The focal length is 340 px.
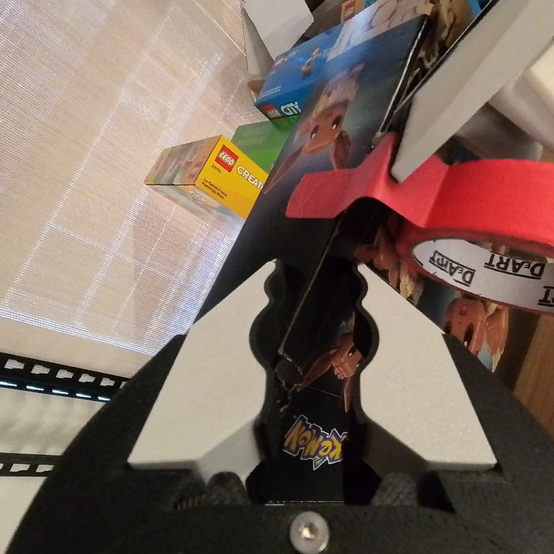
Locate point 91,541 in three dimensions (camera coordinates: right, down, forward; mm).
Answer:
(-28, 42, 55)

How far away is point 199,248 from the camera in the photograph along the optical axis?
0.643 meters

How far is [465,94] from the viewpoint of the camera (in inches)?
3.87

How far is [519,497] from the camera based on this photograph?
0.165 feet

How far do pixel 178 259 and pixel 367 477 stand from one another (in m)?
0.529

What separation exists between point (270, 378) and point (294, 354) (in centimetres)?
5.7

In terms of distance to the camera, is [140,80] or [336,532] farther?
[140,80]

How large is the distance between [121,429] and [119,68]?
1.995 ft

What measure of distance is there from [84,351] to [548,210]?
612 mm

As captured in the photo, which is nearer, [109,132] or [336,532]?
[336,532]

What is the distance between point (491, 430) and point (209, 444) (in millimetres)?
57

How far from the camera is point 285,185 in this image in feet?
0.609

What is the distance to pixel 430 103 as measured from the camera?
104 millimetres

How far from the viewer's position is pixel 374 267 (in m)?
0.150

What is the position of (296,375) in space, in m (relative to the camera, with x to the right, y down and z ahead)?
(0.009, 0.042, 0.138)

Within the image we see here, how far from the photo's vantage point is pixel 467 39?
10.1 centimetres

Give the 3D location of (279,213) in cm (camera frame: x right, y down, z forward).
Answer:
(0.3, -3.2, 17.6)

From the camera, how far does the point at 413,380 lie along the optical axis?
75 millimetres

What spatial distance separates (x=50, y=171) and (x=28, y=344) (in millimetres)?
241

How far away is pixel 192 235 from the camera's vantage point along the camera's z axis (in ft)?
2.080
